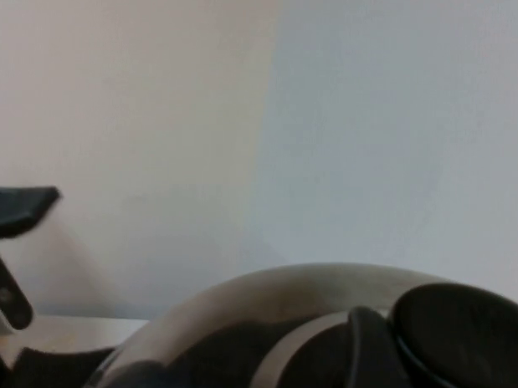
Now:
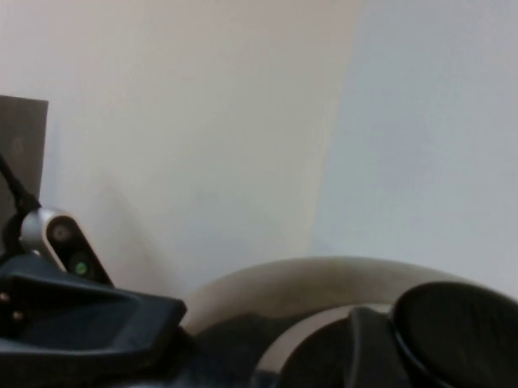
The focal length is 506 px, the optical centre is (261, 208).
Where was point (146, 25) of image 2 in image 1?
[60, 22]
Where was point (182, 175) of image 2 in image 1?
[103, 175]
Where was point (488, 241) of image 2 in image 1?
[396, 230]
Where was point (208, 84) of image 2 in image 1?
[128, 82]
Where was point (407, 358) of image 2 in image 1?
on the gripper
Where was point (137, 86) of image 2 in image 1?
[52, 85]
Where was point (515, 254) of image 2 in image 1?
[420, 242]
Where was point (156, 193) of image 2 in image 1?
[76, 195]
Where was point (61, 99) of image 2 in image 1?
out of view
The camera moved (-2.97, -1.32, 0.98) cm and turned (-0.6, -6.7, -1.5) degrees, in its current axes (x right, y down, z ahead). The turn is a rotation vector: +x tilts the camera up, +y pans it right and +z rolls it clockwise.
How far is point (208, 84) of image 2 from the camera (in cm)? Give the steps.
Match in image 1: (128, 82)
Lens distortion: small
With the camera's turn undone = (128, 82) rotated by (0.6, 6.7, 1.5) degrees = (193, 77)
Parallax in x = 193 - 208 = -15 px
Pixels from centre = 193 - 261 = -68 px
Depth = (focal length * move right - pixels from centre * move ahead) / parallax = (506 * (-2.97) - (-68) * 0.98) / (-15) = (-1502.82 - (-66.64)) / (-15) = -1436.18 / (-15) = 95.7 cm
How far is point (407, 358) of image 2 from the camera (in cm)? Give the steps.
Match in image 1: it moves with the camera, so can't triangulate
Depth by eye ≈ 9.3 cm
